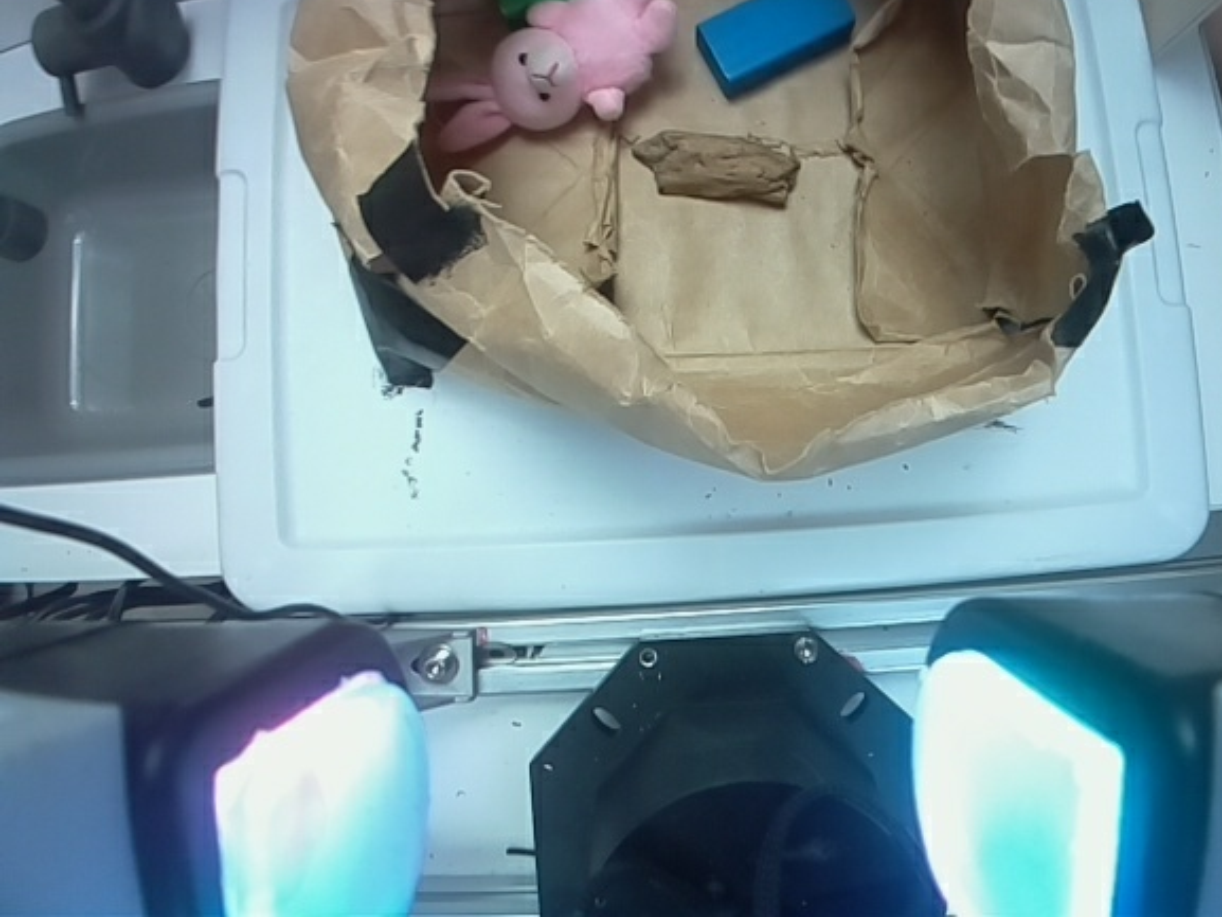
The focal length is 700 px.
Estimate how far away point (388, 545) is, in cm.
27.9
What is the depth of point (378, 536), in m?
0.28
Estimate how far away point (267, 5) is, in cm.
29.6
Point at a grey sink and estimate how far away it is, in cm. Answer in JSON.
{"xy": [106, 284], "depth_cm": 31.7}
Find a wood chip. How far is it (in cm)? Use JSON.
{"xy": [716, 166], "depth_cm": 28.6}
